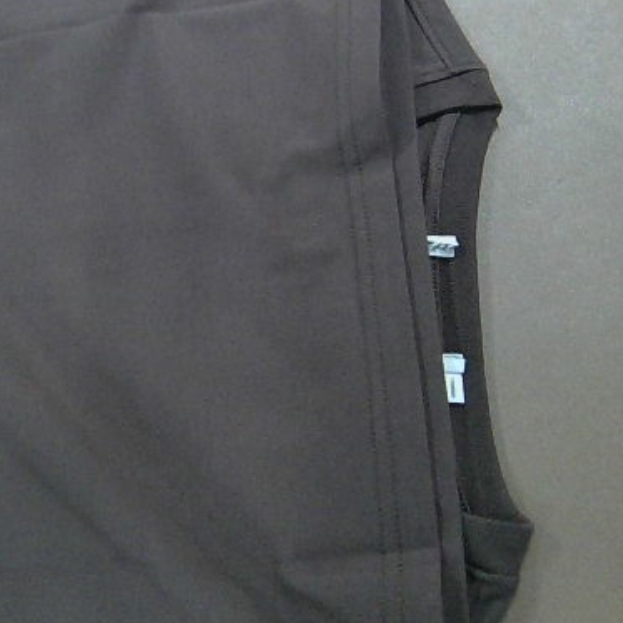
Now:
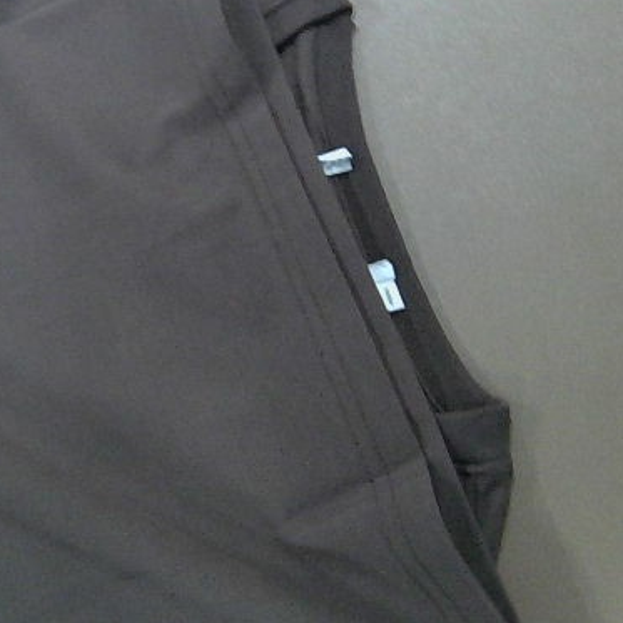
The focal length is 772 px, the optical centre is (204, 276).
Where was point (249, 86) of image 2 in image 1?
[382, 148]
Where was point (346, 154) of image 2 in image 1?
[453, 242]
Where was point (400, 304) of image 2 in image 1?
[460, 399]
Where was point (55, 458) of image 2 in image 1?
[91, 429]
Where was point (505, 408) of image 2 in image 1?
[529, 529]
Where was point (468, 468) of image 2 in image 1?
[476, 572]
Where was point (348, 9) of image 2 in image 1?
[495, 106]
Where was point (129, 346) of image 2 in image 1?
[192, 350]
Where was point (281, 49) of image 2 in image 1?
[421, 122]
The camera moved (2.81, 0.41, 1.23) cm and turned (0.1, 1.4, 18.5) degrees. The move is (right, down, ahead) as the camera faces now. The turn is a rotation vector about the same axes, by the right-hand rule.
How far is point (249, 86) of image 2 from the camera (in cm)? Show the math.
Match in image 1: (382, 148)
Lens distortion: small
With the camera's turn undone = (382, 148) rotated by (-0.1, -1.4, -18.5) degrees = (313, 103)
Disparity in x = 313 - 249 = 64 px
Pixels from centre = 313 - 204 = 109 px
Depth = (focal length * move right - pixels from centre * move ahead) / disparity = (772 * 2.81 - 109 * 1.23) / 64 = (2169.32 - 134.07) / 64 = 2035.25 / 64 = 31.8 cm
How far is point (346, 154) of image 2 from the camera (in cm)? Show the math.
Match in image 1: (453, 242)
Lens distortion: small
With the camera's turn undone = (453, 242) rotated by (-0.1, -1.4, -18.5) degrees = (409, 170)
Disparity in x = 409 - 346 = 63 px
Pixels from centre = 409 - 204 = 205 px
Depth = (focal length * move right - pixels from centre * move ahead) / disparity = (772 * 2.81 - 205 * 1.23) / 63 = (2169.32 - 252.15) / 63 = 1917.17 / 63 = 30.4 cm
